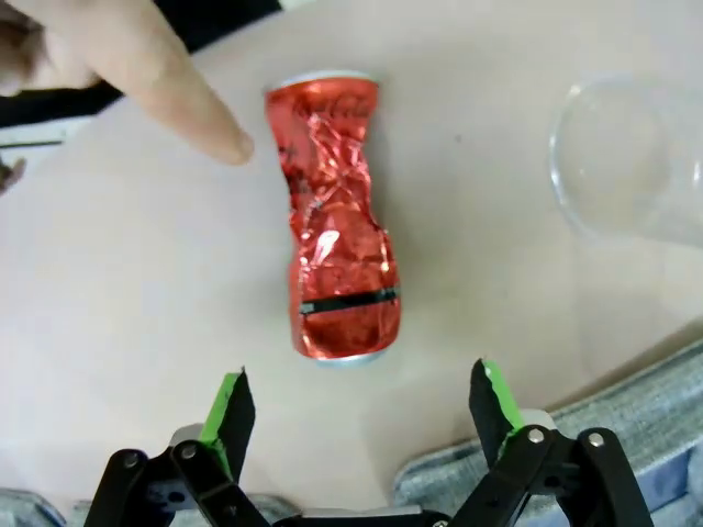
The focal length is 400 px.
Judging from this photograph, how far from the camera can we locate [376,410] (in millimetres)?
233

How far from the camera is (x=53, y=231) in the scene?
0.218 meters

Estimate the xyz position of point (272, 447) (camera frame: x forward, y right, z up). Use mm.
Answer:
(249, -51, -117)

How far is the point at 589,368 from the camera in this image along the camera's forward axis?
214 millimetres

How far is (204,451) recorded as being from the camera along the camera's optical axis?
0.091 m

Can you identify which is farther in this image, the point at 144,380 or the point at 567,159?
the point at 144,380

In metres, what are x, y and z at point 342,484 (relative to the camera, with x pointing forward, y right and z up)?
(0.254, -0.005, -0.147)

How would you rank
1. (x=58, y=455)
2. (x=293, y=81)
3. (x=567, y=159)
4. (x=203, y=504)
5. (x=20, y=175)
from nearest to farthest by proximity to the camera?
(x=203, y=504), (x=293, y=81), (x=567, y=159), (x=20, y=175), (x=58, y=455)

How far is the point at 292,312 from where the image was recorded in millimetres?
178

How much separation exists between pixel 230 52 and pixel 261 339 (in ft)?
0.525

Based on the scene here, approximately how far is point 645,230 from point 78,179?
0.344m

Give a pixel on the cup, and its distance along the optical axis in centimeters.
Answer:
[631, 159], 17.8 centimeters

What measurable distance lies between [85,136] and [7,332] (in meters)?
0.194

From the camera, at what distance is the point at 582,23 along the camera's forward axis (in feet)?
0.526

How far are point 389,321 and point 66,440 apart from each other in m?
0.322

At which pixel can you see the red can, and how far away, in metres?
(335, 219), 0.156 metres

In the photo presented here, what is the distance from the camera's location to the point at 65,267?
0.224m

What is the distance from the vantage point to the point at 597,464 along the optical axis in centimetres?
7.4

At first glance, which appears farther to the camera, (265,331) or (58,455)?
(58,455)
